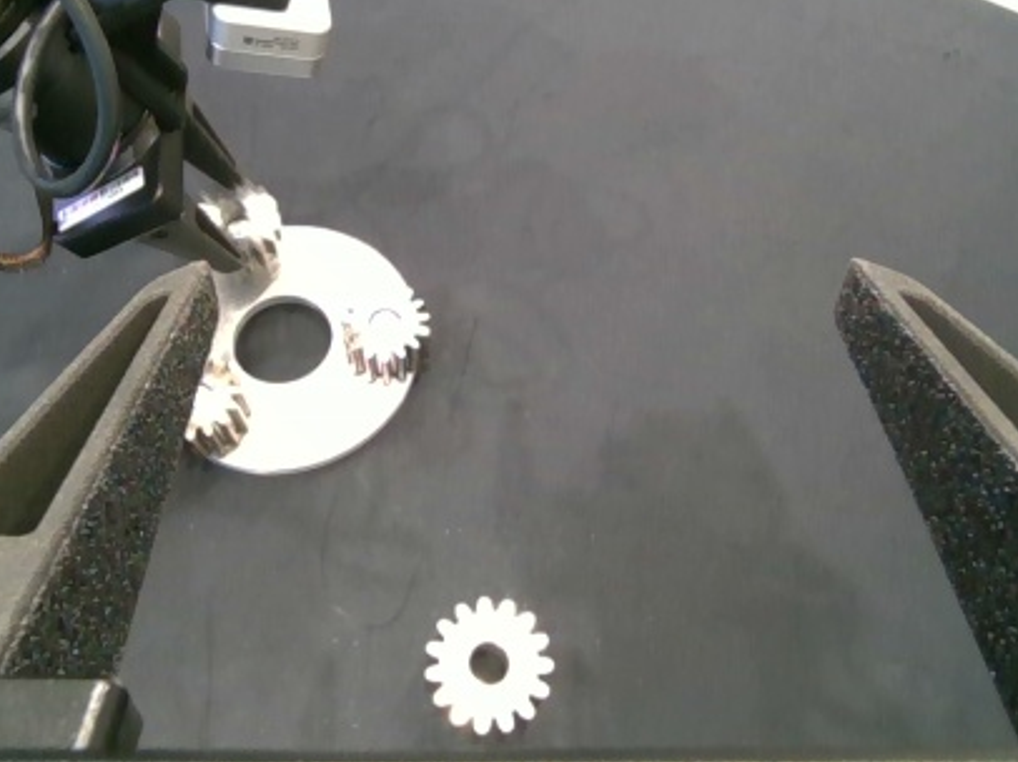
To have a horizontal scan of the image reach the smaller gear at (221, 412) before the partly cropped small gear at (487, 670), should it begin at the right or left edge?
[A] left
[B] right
A
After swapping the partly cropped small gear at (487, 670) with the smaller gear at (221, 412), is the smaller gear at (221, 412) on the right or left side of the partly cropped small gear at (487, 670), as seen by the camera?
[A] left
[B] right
B
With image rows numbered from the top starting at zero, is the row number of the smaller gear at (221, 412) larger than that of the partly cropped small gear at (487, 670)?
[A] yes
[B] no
B
